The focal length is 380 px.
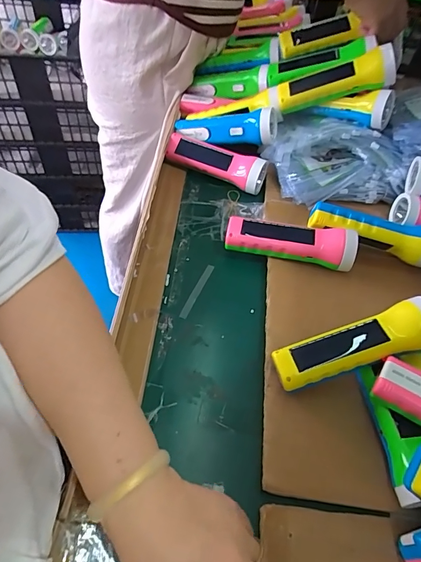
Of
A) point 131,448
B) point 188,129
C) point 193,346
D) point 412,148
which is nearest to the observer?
point 131,448

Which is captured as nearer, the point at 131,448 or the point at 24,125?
the point at 131,448

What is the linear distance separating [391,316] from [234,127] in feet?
1.212

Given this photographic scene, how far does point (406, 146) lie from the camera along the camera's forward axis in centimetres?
54.1

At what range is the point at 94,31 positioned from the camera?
66.1cm

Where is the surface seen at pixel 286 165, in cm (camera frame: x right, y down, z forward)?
(11.1, -17.0, 55.9)

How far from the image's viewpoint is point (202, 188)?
602 millimetres

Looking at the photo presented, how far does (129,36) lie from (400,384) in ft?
2.121

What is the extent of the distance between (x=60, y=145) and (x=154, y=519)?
44.98 inches

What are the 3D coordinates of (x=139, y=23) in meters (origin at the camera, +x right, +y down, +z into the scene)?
(-0.116, -0.421, 0.624)

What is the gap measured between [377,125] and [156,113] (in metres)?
0.388

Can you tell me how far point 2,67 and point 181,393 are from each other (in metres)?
1.047

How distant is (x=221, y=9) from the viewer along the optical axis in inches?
23.29

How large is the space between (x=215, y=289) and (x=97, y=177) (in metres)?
0.893

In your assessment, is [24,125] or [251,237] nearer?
[251,237]

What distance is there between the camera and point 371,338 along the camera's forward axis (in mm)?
377

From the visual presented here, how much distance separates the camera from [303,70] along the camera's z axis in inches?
22.45

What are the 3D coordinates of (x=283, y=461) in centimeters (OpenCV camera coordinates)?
(6.8, 16.9, 35.7)

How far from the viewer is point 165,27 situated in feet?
1.978

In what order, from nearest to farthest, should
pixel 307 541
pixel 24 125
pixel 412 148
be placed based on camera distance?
pixel 307 541 → pixel 412 148 → pixel 24 125

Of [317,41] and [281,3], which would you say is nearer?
[317,41]

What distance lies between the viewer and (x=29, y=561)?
9.35 inches

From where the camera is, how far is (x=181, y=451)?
37.8cm
